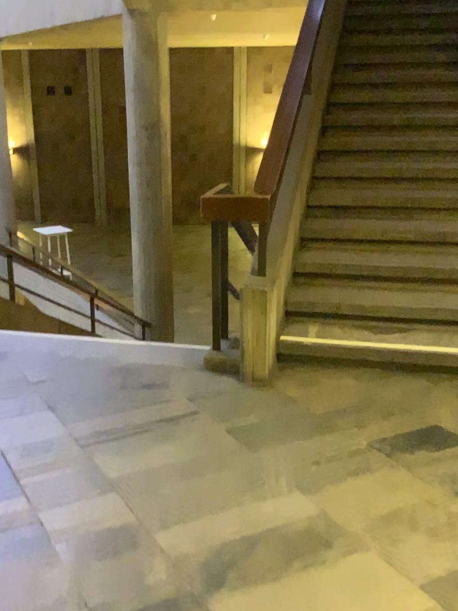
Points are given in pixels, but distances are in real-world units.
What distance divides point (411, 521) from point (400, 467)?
1.30 ft

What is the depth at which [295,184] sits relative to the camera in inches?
161

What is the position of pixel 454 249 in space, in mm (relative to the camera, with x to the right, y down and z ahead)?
(1335, -330, 4625)

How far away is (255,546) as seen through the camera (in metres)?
2.51

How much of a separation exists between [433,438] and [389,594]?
112cm

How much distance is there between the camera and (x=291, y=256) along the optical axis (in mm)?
4613

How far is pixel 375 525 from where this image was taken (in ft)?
8.67

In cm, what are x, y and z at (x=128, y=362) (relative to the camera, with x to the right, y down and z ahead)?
(-54, 30, 410)

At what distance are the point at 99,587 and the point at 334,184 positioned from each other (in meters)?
3.30

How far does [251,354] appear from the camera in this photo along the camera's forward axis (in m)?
3.78

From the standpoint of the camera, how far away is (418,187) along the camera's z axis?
16.2 ft

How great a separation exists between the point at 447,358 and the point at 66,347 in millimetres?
2077

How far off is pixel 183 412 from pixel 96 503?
0.85 metres

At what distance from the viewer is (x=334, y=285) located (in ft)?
14.7

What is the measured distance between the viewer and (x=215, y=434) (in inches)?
131

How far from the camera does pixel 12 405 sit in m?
3.59

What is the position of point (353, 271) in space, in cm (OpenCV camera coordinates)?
(73, -20, 454)
